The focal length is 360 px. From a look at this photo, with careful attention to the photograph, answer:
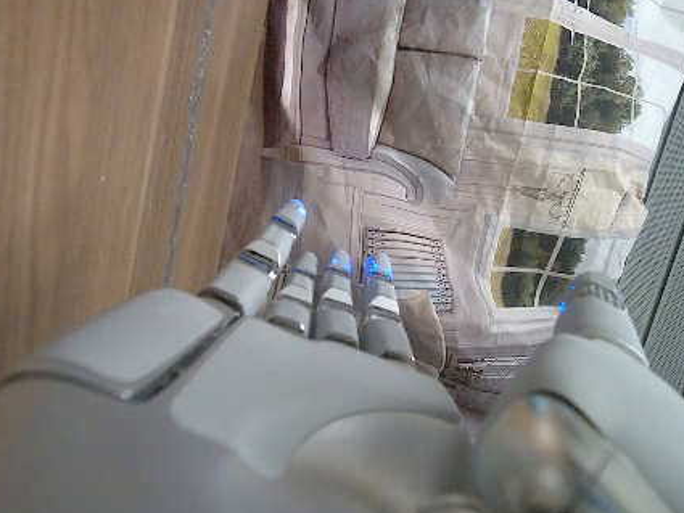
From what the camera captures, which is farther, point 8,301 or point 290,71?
point 290,71

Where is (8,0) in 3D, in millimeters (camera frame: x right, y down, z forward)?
(-124, -89, 148)

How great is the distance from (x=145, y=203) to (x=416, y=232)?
1.504ft

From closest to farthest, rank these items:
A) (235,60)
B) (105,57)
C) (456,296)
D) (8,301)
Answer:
(8,301) → (105,57) → (235,60) → (456,296)

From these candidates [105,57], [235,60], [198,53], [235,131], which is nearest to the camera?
[105,57]

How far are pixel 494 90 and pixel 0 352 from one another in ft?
2.206

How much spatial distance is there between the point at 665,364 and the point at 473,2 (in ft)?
4.417

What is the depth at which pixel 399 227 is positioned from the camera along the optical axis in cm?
63.4

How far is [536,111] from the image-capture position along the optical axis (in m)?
0.601

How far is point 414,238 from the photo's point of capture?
2.119ft

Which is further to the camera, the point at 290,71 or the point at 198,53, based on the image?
the point at 290,71

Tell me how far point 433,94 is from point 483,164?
0.149 m

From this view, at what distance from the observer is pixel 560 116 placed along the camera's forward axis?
0.600 meters

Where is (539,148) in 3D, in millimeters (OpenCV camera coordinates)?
(355, -178, 614)

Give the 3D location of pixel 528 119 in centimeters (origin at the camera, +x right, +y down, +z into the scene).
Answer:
(32.9, -22.2, 60.5)

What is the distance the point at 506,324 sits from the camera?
68.6 centimetres

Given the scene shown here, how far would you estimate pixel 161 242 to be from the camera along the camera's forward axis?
0.362 meters

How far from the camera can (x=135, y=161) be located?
0.902 ft

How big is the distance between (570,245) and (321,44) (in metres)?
0.587

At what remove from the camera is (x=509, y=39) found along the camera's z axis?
583mm

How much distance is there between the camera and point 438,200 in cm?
67.9

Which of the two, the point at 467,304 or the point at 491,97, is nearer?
the point at 491,97

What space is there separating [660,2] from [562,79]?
11.26 inches
